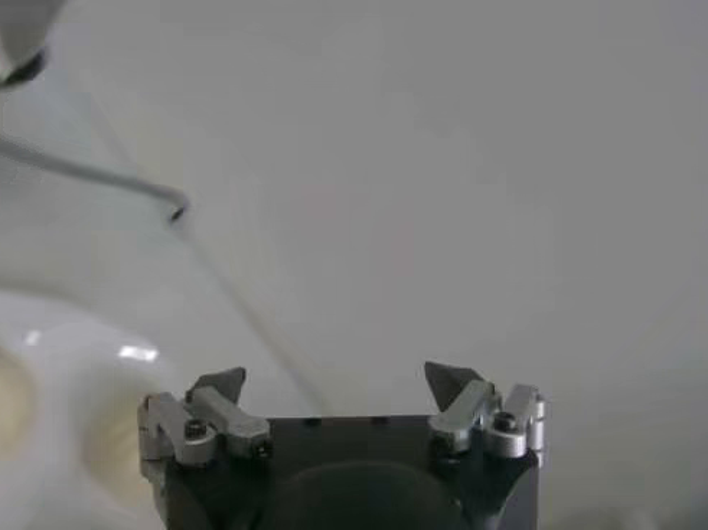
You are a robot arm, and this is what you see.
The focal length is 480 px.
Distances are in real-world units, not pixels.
distance pixel 296,329 to pixel 583,424	32.1 centimeters
distance from camera to pixel 512,32	45.2 centimeters
estimated depth of pixel 444,285	50.5 centimeters
pixel 426,504 camera depth	12.2 centimeters
sensor-to-pixel 251,41 distance	54.1 centimeters
measured depth of pixel 286,281	56.8 centimeters
pixel 583,424 z-depth	47.7 centimeters
d(pixel 251,41, pixel 512,32)	28.2 centimeters
